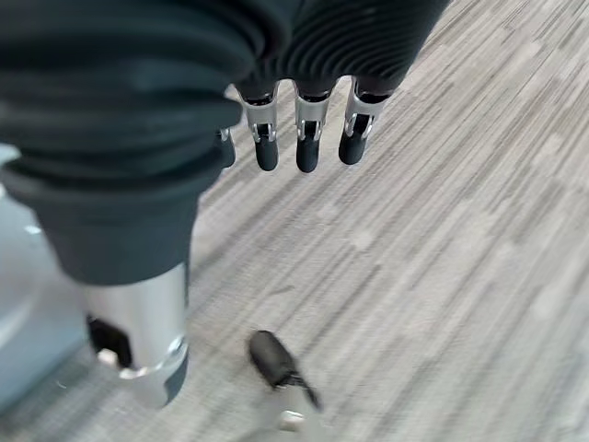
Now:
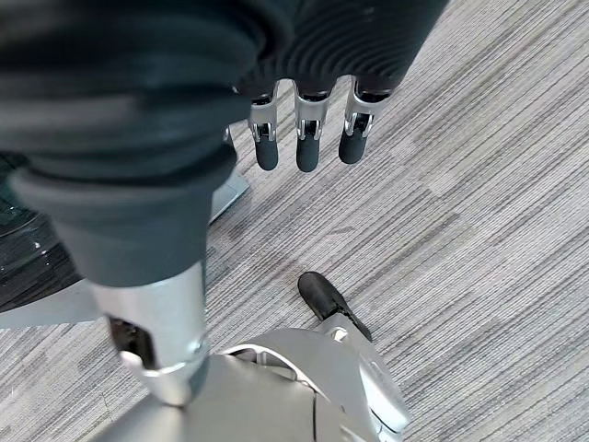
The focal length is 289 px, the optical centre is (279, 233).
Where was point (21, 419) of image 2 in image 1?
out of view
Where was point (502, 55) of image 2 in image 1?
[389, 139]
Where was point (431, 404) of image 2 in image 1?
out of view
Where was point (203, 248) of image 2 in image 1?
on the gripper
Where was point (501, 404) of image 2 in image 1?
out of view
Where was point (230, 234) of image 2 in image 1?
hidden
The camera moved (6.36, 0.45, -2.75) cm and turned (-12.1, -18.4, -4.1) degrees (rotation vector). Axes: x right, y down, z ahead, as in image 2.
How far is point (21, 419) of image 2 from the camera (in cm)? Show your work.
Match in image 1: out of view, so can't triangulate
Depth by eye ~ 82.4 cm
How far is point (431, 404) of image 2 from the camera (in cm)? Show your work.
Match in image 1: out of view, so can't triangulate
Depth by eye ~ 53.1 cm
